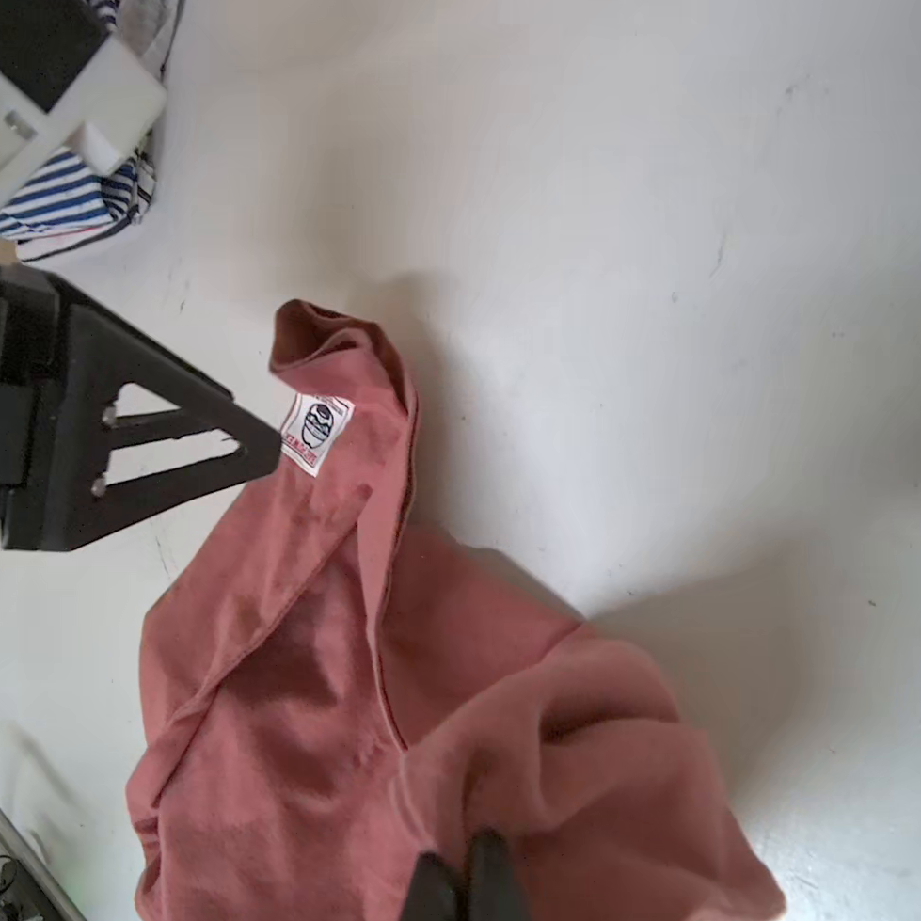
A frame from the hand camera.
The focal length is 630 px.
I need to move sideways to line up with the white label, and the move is 6 cm to the left.
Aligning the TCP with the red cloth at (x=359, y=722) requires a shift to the left.
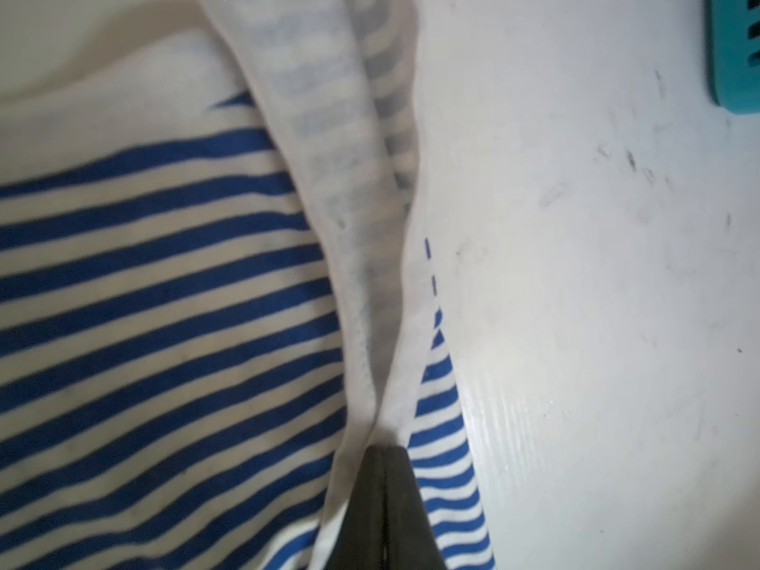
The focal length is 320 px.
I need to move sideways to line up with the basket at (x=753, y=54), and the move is 16 cm to the right.
